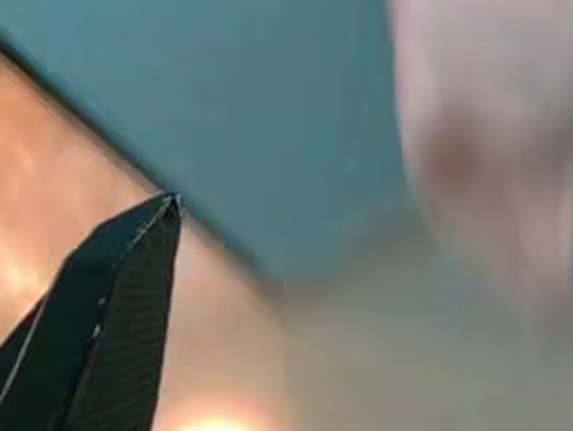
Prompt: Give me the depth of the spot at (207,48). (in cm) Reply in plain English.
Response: Measured from the camera, the spot at (207,48) is 83.0 cm away.

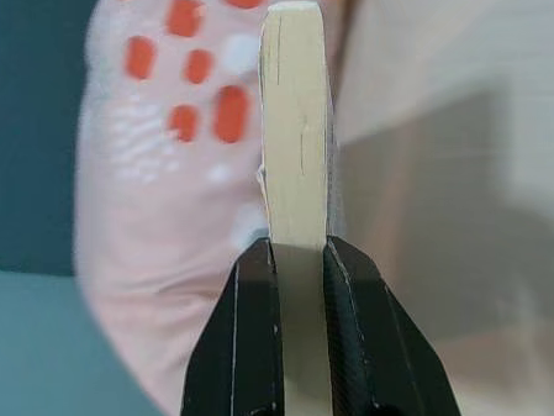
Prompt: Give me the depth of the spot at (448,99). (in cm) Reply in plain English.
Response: Measured from the camera, the spot at (448,99) is 25.3 cm away.

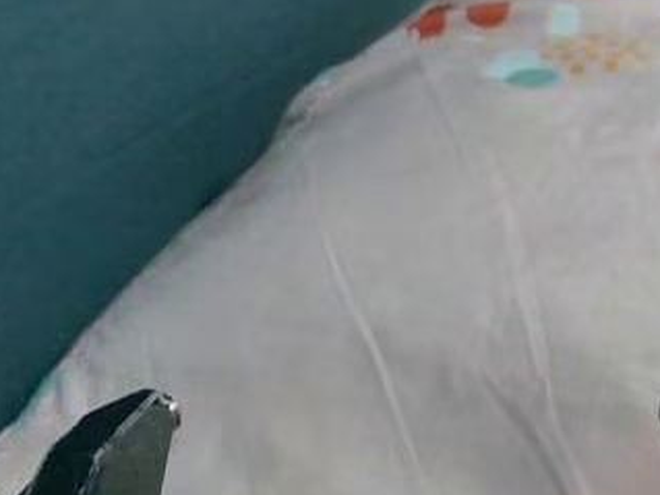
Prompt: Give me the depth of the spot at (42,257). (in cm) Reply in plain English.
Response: Measured from the camera, the spot at (42,257) is 44.5 cm away.

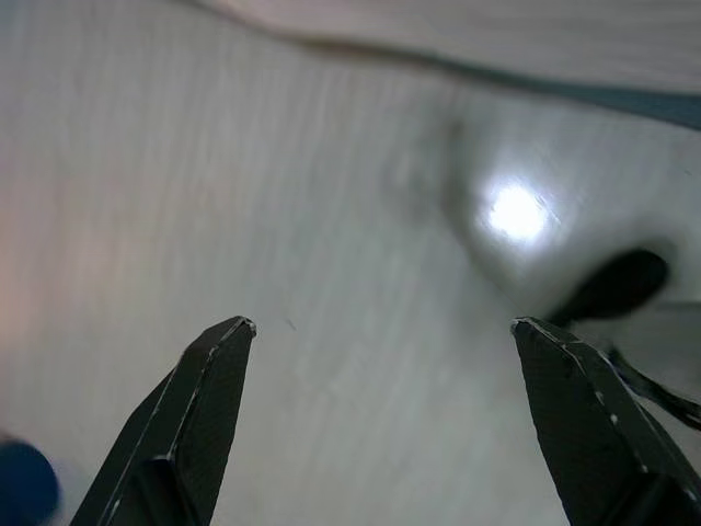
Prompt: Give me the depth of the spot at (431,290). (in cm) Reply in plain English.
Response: Measured from the camera, the spot at (431,290) is 62.6 cm away.

